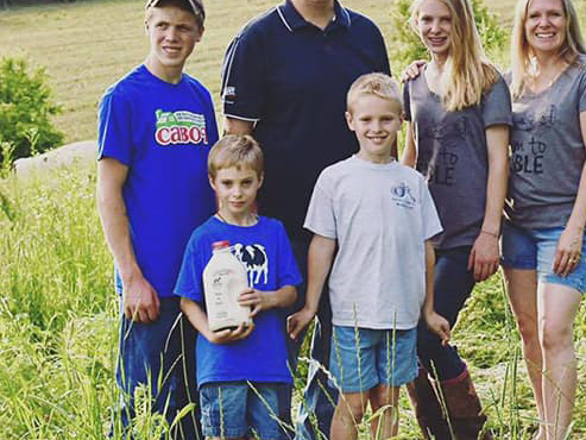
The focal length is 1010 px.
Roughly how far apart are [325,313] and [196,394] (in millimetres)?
558

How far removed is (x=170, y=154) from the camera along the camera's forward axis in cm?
337

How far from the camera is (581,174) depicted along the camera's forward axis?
3.60 meters

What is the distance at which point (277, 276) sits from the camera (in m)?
3.45

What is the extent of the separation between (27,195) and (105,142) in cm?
450

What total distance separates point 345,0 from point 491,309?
2727 centimetres

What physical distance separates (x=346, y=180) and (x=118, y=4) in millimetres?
34359

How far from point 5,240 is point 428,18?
2.71m

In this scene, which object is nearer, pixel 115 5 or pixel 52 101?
pixel 52 101

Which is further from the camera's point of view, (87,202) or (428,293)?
(87,202)

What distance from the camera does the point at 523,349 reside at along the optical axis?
3.88 m

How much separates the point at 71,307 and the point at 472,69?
8.38ft

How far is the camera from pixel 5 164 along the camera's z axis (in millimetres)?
6674

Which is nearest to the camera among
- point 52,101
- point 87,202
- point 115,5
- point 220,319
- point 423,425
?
point 220,319

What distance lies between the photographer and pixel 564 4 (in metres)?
3.64

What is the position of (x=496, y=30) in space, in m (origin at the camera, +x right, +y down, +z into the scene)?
(2.83, -2.64, 13.96)

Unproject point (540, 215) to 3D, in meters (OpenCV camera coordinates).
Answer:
(0.90, -0.01, 3.67)

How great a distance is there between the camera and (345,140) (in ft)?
12.2

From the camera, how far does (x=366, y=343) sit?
3434 mm

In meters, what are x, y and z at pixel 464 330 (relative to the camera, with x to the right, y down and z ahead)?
(0.85, 0.55, 5.04)

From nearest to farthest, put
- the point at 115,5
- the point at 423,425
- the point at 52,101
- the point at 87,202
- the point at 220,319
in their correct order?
the point at 220,319 → the point at 423,425 → the point at 87,202 → the point at 52,101 → the point at 115,5

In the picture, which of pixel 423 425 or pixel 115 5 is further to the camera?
pixel 115 5

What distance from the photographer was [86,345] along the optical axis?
433 centimetres
